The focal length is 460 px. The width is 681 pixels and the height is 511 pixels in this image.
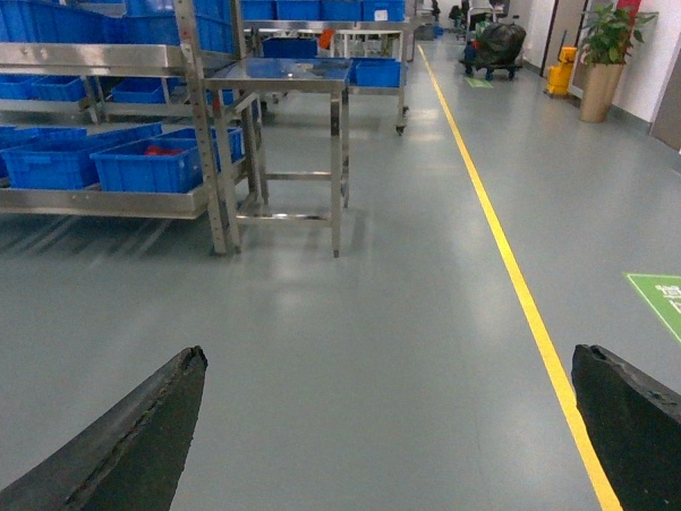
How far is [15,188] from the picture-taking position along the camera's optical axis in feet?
6.26

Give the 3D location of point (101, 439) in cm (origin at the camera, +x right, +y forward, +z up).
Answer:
(-3.7, 7.0, -2.8)

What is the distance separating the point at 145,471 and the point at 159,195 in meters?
1.92

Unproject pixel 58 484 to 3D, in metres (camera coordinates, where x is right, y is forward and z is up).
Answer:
(-0.038, 0.062, -0.031)

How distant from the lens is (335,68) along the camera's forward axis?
6.564 feet

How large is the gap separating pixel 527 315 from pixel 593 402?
178.5 cm

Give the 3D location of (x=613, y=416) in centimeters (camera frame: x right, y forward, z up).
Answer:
(5.3, 8.7, -3.1)

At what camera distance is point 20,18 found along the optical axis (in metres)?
1.61

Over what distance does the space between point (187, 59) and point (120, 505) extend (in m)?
1.85

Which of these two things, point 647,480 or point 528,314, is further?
point 528,314

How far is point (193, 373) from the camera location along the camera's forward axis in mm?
92

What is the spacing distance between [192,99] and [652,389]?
1.87 m

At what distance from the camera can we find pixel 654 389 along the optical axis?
0.287 ft

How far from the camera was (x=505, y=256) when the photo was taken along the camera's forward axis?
83.88 inches

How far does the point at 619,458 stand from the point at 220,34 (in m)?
2.44

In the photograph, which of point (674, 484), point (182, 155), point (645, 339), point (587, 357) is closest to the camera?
point (674, 484)

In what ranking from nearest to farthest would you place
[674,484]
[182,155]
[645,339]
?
[674,484] → [645,339] → [182,155]

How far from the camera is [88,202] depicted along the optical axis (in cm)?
187.5

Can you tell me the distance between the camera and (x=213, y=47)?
2.12 m

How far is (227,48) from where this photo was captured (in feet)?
7.44

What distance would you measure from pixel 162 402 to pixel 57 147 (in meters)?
2.56

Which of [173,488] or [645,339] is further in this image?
[645,339]
